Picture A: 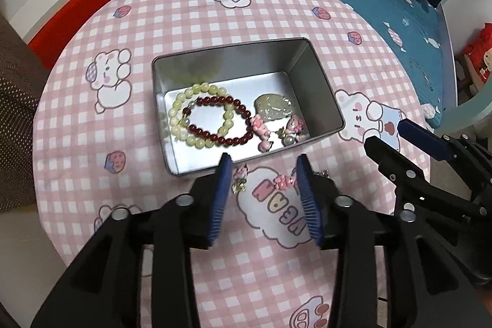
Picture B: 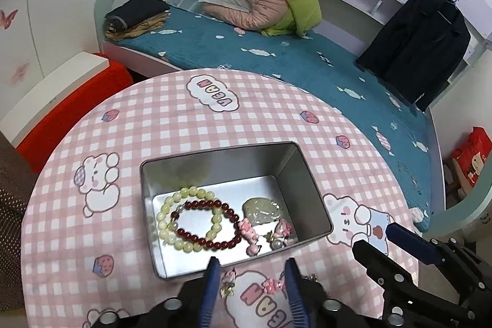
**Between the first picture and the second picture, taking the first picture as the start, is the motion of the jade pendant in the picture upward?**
no

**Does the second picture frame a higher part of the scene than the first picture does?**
yes

